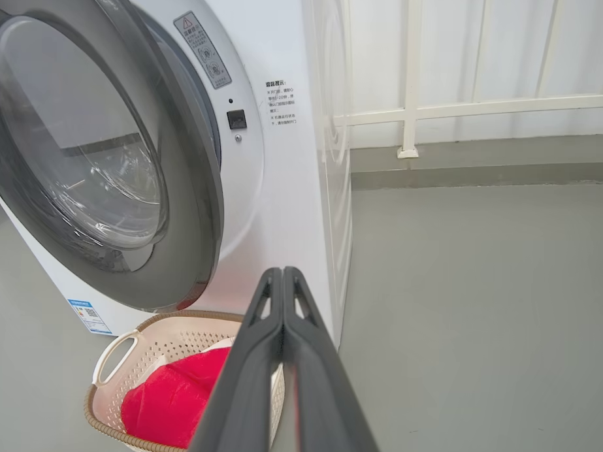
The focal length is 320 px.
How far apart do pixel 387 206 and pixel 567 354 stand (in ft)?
2.196

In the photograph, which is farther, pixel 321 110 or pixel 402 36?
pixel 402 36

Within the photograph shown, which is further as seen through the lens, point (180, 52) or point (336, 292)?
point (336, 292)

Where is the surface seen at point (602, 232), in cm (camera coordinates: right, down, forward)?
(79.0, 1.9, 89.4)

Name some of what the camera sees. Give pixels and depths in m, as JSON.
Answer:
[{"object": "white railing", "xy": [506, 108], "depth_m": 1.203}]

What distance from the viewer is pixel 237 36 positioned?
1.124ft

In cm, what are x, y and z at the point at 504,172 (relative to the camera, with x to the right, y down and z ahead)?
(68.5, -18.0, 116.4)

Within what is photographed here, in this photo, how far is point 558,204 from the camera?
40.97 inches

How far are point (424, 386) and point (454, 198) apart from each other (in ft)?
2.530

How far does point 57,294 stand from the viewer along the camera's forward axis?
0.938 metres

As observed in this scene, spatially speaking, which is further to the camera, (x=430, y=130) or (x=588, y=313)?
(x=430, y=130)

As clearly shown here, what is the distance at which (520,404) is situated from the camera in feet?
1.701

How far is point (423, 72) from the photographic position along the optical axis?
4.069ft

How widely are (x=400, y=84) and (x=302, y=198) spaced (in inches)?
40.87

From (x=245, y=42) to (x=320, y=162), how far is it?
156mm

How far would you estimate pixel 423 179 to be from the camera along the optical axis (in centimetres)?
123.1

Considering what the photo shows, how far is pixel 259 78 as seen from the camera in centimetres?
36.0

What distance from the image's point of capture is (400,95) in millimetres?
1285
